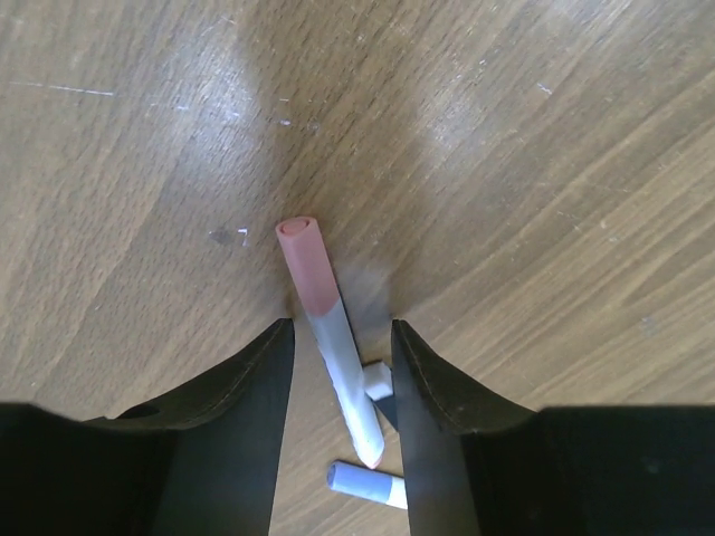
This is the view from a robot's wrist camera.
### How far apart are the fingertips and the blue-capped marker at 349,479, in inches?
It's 3.8 inches.

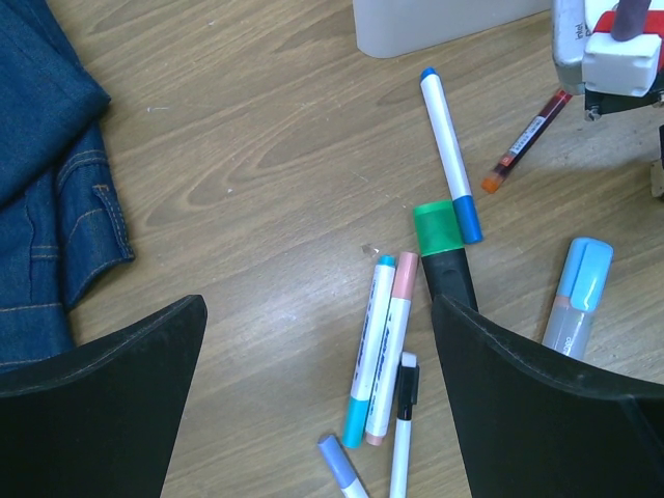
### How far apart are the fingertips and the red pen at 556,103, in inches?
It's 8.8 inches.

